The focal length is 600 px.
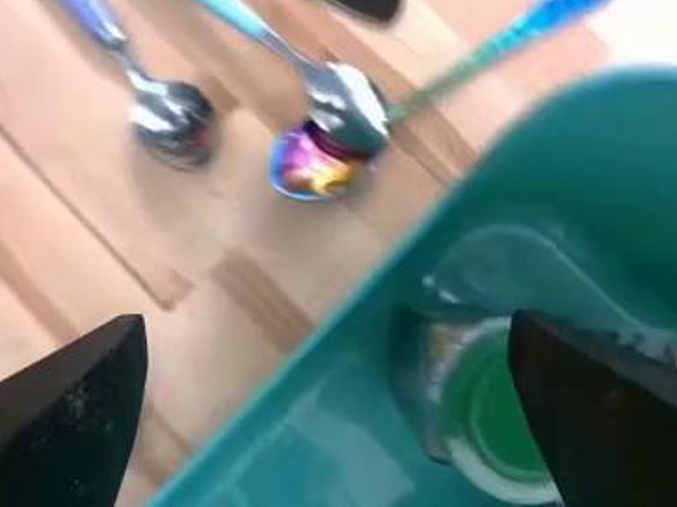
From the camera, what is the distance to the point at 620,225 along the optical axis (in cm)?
23.8

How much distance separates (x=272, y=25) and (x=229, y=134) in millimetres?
52

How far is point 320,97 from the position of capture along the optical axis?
9.97 inches

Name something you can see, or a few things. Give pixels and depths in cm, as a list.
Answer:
- green-lidded food cup [495, 413]: 15.5 cm

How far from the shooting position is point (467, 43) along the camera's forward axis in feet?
0.89

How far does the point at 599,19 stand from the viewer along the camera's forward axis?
10.78 inches

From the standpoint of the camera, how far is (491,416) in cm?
15.5

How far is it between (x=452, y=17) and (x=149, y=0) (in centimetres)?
13.5

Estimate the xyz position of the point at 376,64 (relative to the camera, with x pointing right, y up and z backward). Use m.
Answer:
(0.016, 0.083, -0.267)

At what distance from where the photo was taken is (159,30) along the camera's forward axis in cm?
26.2

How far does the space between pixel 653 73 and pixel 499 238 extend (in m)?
0.12

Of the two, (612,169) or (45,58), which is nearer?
(612,169)

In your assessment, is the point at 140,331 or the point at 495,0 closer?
the point at 140,331

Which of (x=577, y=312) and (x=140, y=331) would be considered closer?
(x=140, y=331)

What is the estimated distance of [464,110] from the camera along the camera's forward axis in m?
0.27

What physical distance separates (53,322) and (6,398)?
20.5 centimetres

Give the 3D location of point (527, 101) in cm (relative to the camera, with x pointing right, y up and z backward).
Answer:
(8.2, 6.7, -27.1)

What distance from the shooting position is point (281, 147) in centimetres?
24.6
